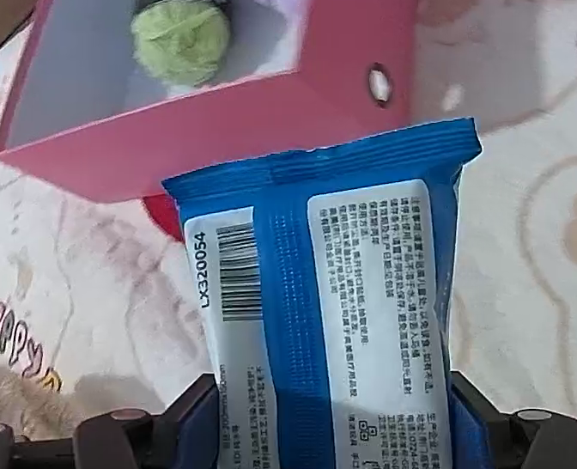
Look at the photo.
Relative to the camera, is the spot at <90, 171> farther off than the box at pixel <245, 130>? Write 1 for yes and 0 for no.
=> 1
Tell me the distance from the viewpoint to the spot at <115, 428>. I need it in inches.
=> 3.7 inches.
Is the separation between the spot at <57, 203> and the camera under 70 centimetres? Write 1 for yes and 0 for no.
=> 1
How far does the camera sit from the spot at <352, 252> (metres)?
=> Maybe 0.128 metres.
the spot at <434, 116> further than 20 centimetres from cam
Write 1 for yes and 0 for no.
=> 1
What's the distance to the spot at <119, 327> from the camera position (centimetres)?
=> Maybe 43.7 centimetres.
